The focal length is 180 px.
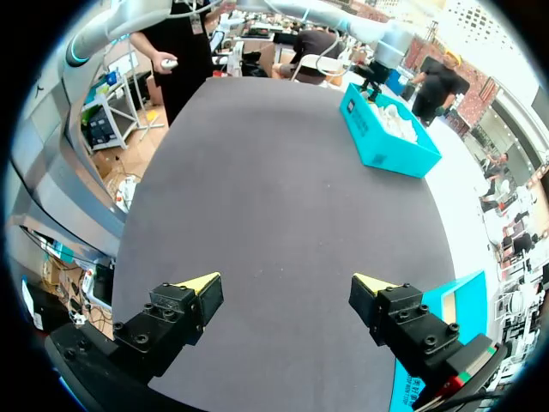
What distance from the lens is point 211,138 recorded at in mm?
469

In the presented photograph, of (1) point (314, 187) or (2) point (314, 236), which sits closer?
(2) point (314, 236)

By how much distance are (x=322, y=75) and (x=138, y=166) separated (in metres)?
2.067

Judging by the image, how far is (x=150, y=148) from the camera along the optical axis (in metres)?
1.351

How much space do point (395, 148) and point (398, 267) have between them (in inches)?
13.18

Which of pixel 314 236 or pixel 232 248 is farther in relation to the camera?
pixel 314 236

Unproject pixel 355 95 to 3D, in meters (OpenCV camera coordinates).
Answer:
(0.255, -0.430, 0.539)

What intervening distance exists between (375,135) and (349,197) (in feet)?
0.686

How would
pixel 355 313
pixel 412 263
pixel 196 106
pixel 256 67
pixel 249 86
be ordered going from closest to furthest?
pixel 355 313 → pixel 412 263 → pixel 196 106 → pixel 249 86 → pixel 256 67

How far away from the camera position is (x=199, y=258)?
0.314 meters

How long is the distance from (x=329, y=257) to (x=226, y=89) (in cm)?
77.7

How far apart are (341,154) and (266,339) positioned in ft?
1.728

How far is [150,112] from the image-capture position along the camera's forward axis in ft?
5.384

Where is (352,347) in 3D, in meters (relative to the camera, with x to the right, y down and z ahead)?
(0.132, 0.277, 0.272)

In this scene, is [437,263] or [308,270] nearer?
[308,270]

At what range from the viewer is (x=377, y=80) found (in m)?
0.463

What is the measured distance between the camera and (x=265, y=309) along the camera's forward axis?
0.293m

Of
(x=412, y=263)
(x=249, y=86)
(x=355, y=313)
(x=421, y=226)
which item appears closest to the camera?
(x=355, y=313)

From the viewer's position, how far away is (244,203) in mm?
388

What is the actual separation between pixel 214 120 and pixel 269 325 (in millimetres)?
598

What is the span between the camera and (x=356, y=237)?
0.394m

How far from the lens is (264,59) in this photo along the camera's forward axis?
1.773 metres

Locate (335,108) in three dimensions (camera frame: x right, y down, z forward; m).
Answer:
(0.212, -0.446, 0.677)
